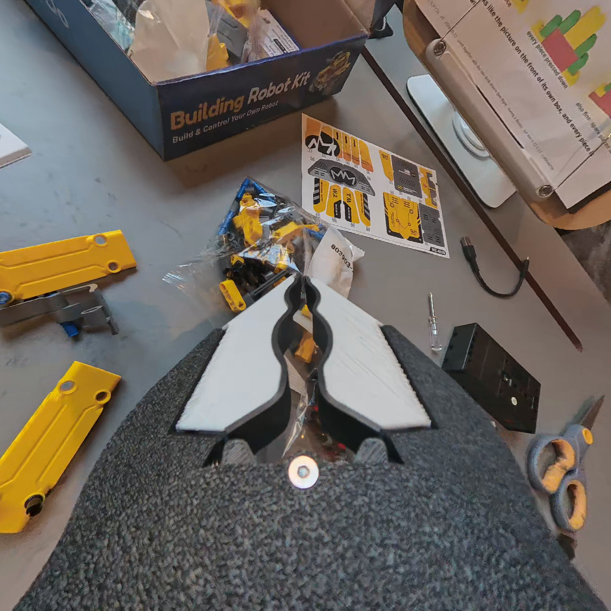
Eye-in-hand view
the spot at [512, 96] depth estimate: 28 cm
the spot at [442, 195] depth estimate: 34 cm
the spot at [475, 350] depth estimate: 25 cm
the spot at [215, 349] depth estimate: 9 cm
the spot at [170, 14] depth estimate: 14 cm
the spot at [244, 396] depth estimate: 7 cm
